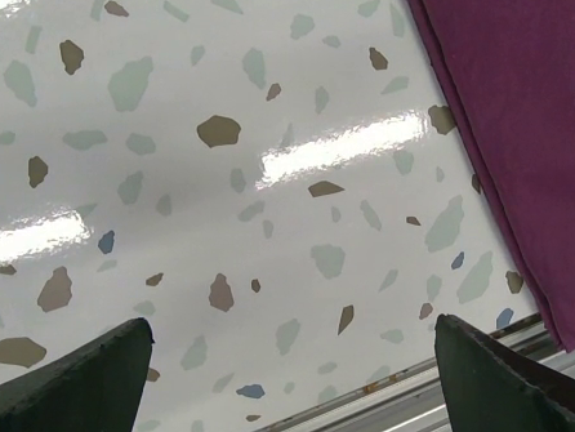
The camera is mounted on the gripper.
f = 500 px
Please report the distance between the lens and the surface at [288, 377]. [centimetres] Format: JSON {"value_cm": 27.8}
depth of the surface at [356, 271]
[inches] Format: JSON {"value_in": 10.6}
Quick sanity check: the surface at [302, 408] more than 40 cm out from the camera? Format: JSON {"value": false}
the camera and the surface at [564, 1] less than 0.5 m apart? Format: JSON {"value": true}
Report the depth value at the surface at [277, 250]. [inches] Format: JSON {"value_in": 10.0}
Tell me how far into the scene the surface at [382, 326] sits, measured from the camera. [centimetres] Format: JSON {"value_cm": 28.6}
